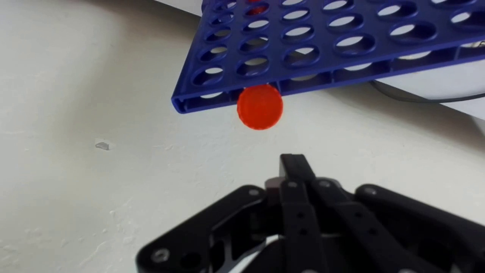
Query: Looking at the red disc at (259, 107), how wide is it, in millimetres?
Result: 31 mm.
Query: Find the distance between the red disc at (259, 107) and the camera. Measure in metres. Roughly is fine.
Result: 0.19 m.
